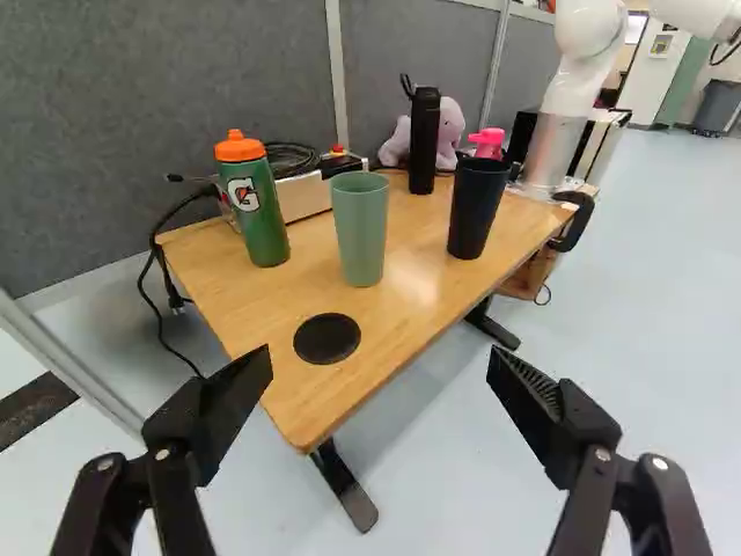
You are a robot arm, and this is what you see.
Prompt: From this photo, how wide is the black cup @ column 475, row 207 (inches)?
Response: 2.9 inches

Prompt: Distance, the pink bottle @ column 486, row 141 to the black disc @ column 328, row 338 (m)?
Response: 0.588 meters

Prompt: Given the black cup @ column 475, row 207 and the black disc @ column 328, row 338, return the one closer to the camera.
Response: The black disc

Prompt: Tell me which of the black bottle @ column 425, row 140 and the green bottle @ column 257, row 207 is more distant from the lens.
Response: The black bottle

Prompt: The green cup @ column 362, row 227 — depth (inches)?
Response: 15.5 inches

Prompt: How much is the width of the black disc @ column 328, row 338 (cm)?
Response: 9.1 centimeters

